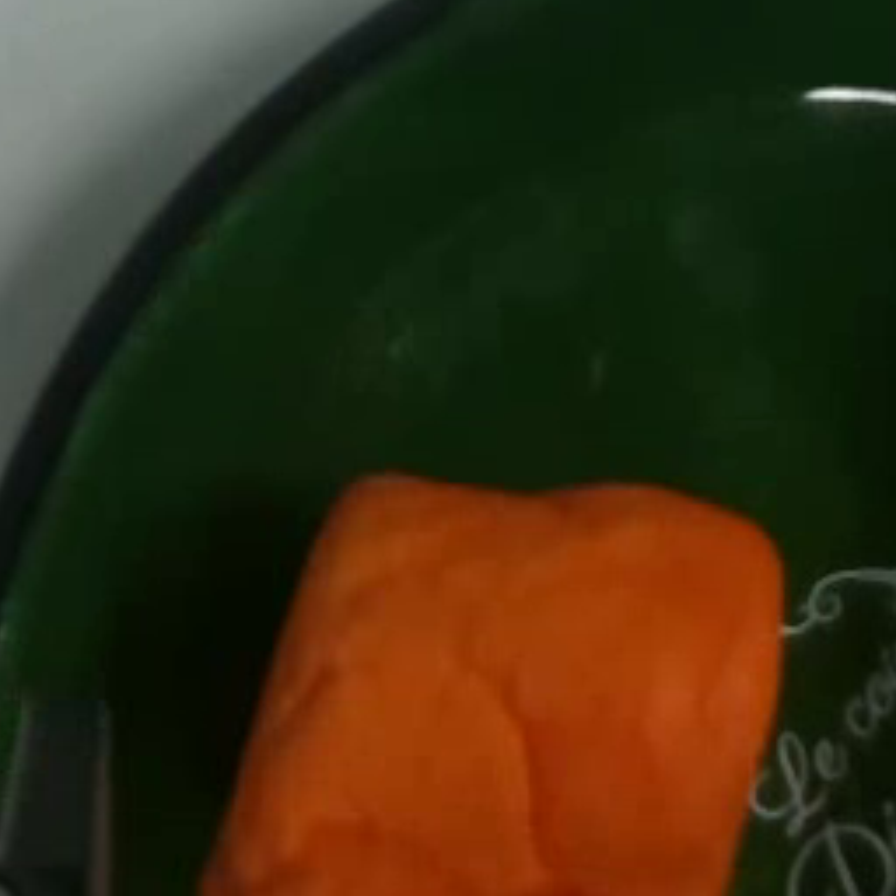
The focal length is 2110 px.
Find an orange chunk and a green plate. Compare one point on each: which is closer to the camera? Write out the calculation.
Orange chunk: at (516, 754), depth ~ 20.5 cm
Green plate: at (148, 435), depth ~ 23.0 cm
Comparison: 20.5 < 23.0
Closer: orange chunk
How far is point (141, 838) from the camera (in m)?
0.23
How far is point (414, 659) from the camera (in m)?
0.21
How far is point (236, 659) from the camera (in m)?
0.24
